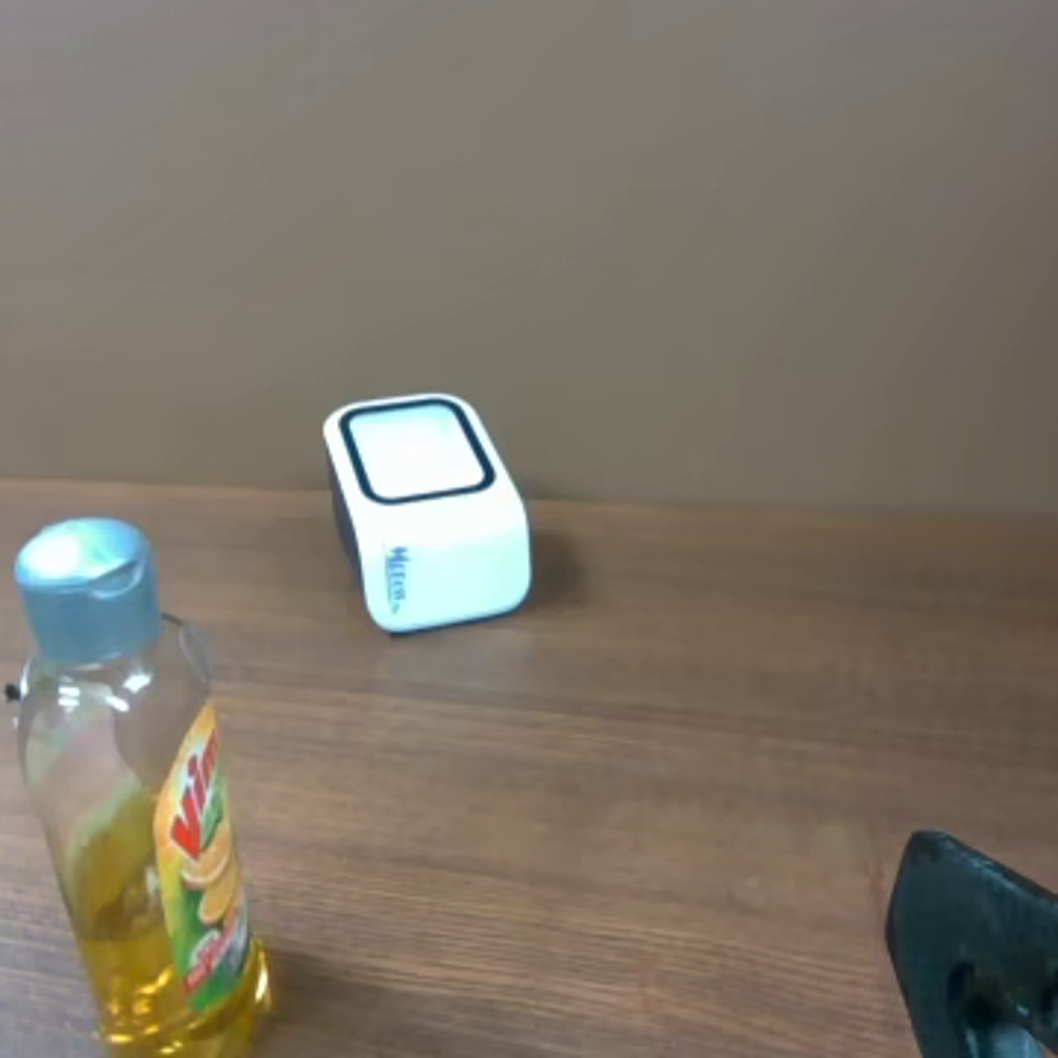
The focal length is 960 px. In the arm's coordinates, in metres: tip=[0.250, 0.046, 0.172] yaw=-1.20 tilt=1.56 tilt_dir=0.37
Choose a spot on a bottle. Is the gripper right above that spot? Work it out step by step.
Bottle: pixel (119, 724)
Where the gripper would land: below the image
Offset right in the image ≈ -0.077 m
Offset up in the image ≈ 0.113 m
Image right, in the arm's axes = (cos(yaw), sin(yaw)) = (cos(-1.20), sin(-1.20)) = (0.362, -0.932)
Image up, in the arm's axes = (-sin(yaw), cos(yaw)) = (0.932, 0.362)
Move = offset right × image right + offset up × image up = -0.077 × (0.362, -0.932) + 0.113 × (0.932, 0.362) = (0.077, 0.113) m
Goal = tip + move = (0.250, 0.046) + (0.077, 0.113) = (0.327, 0.159) m
Distance to move = √(0.077² + 0.113²) = 0.137 m
Lined up (within 0.02 m)? 0.137 ≥ 0.02, so no
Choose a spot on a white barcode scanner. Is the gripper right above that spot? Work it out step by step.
White barcode scanner: pixel (430, 509)
Where the gripper would land: below the image
Offset right in the image ≈ -0.008 m
Offset up in the image ≈ 0.369 m
Image right, in the arm's axes = (cos(yaw), sin(yaw)) = (cos(-1.20), sin(-1.20)) = (0.362, -0.932)
Image up, in the arm's axes = (-sin(yaw), cos(yaw)) = (0.932, 0.362)
Move = offset right × image right + offset up × image up = -0.008 × (0.362, -0.932) + 0.369 × (0.932, 0.362) = (0.341, 0.141) m
Goal = tip + move = (0.250, 0.046) + (0.341, 0.141) = (0.591, 0.187) m
Distance to move = √(0.341² + 0.141²) = 0.369 m
Lined up (within 0.02 m)? 0.369 ≥ 0.02, so no
